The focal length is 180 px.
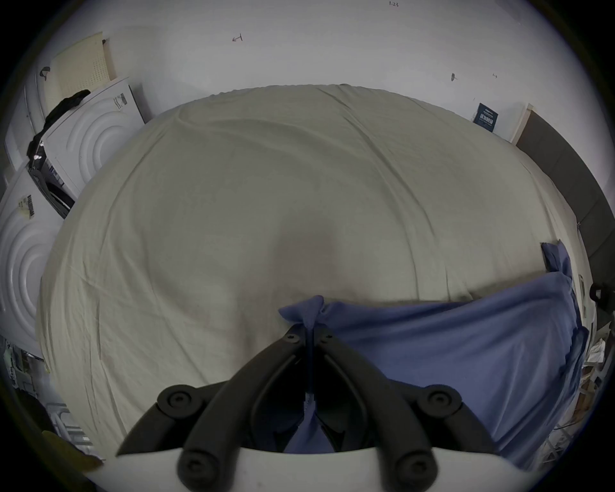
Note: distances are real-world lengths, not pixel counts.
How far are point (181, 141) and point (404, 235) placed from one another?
1.372 ft

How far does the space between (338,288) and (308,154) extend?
169 mm

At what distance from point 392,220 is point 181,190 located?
0.805 ft

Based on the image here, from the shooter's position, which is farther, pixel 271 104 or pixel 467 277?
pixel 271 104

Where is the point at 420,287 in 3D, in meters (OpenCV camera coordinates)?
(0.091, 0.032, 0.126)

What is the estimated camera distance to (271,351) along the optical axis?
7.6cm

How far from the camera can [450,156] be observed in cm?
23.5

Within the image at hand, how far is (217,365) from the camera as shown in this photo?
0.332ft

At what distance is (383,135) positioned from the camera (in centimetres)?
24.9

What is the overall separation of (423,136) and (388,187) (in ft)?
0.73

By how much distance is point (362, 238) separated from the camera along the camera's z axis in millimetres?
149

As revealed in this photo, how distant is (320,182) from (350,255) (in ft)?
0.29

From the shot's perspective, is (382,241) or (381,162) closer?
(382,241)

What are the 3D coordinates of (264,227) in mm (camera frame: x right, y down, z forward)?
(-38, -17, 156)

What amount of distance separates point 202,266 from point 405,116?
0.51m

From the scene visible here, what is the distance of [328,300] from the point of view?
12.5 cm

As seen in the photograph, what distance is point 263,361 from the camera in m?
0.07

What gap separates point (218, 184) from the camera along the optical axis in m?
0.19

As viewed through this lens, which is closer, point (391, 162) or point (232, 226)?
point (232, 226)

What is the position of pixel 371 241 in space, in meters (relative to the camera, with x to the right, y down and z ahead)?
(0.054, -0.005, 0.147)

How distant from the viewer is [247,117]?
0.977 feet

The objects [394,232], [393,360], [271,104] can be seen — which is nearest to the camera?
[393,360]

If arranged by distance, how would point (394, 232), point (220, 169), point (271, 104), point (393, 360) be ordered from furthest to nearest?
point (271, 104) → point (220, 169) → point (394, 232) → point (393, 360)
